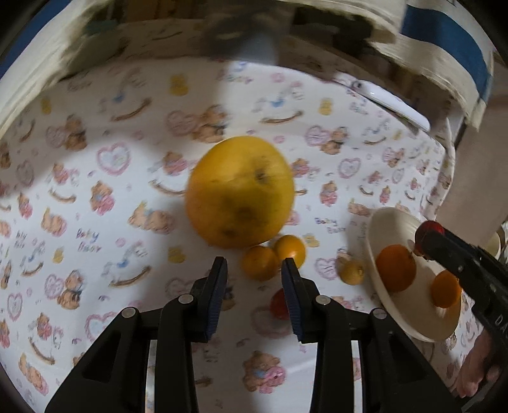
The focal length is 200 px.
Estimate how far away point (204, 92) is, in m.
0.13
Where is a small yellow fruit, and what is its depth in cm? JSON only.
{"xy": [351, 272], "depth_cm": 15.5}
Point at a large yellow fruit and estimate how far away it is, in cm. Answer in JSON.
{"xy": [240, 191], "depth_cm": 11.9}
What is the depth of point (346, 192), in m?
0.25
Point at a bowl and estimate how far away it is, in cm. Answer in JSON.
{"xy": [391, 222], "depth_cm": 22.1}
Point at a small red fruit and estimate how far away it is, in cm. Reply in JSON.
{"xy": [278, 304], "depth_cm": 12.5}
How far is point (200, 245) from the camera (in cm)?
16.7
